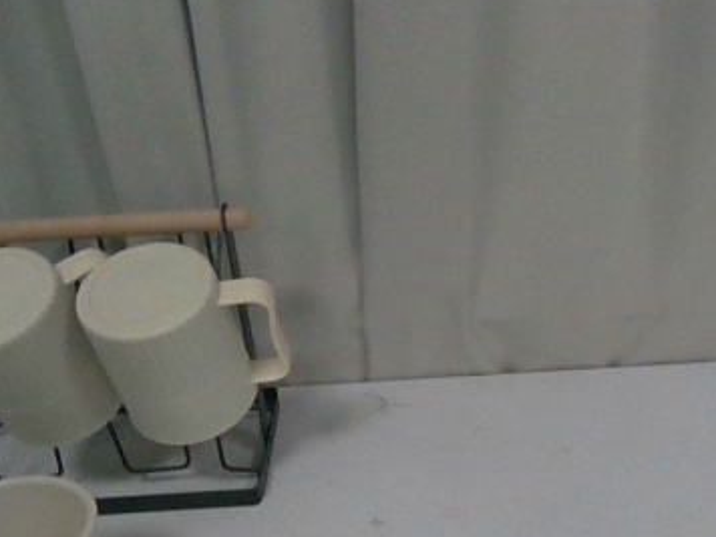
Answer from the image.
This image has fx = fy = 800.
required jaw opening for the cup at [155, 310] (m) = 0.099
